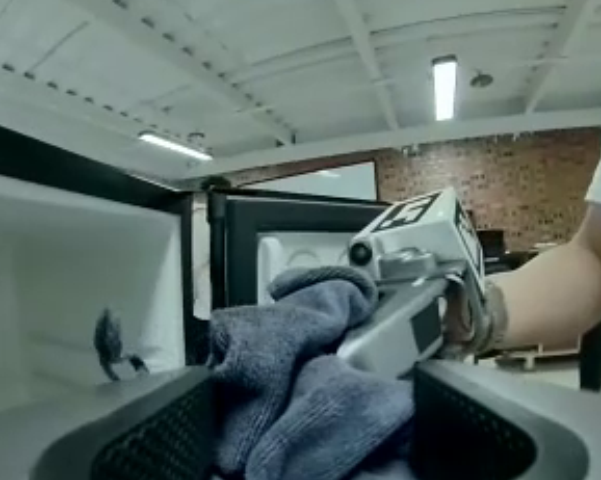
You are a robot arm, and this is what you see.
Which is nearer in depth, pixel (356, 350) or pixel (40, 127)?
In the depth comparison of pixel (356, 350) and pixel (40, 127), the closer one is pixel (356, 350).

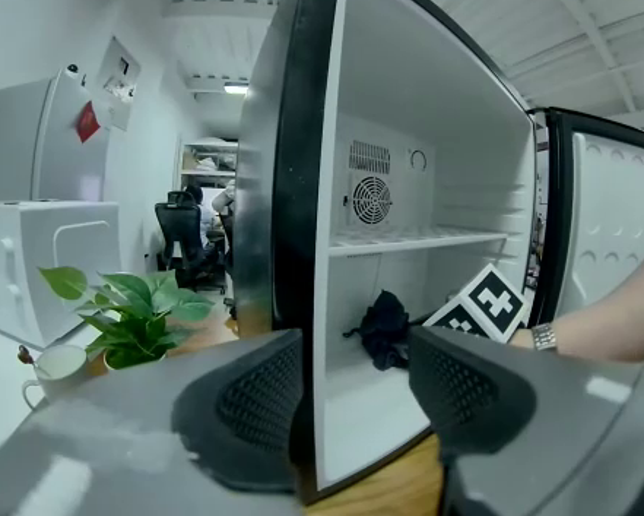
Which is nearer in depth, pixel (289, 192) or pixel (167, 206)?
In the depth comparison of pixel (289, 192) and pixel (167, 206), the closer one is pixel (289, 192).

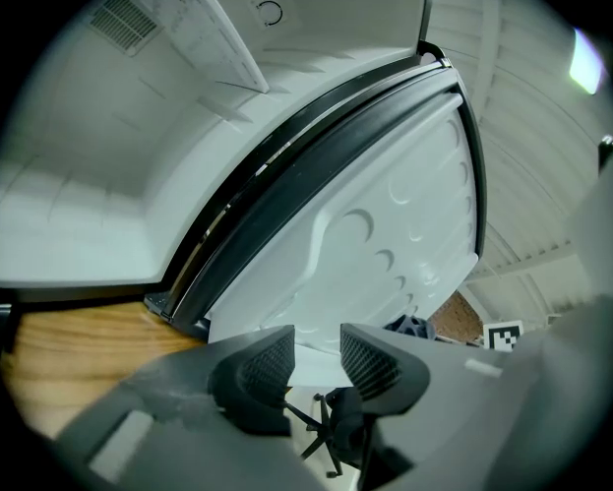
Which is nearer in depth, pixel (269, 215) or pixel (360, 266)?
In the depth comparison of pixel (269, 215) and pixel (360, 266), the closer one is pixel (269, 215).

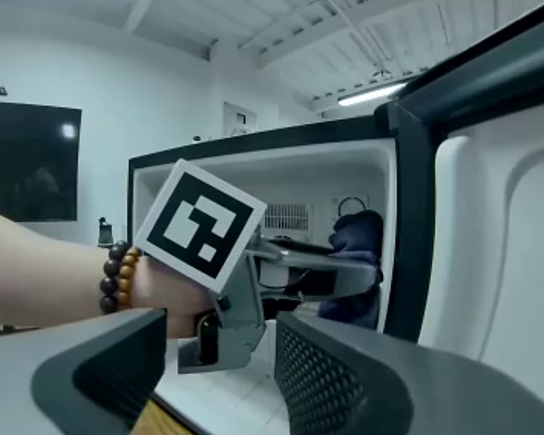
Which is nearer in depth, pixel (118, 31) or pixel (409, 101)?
In the depth comparison of pixel (118, 31) and pixel (409, 101), the closer one is pixel (409, 101).

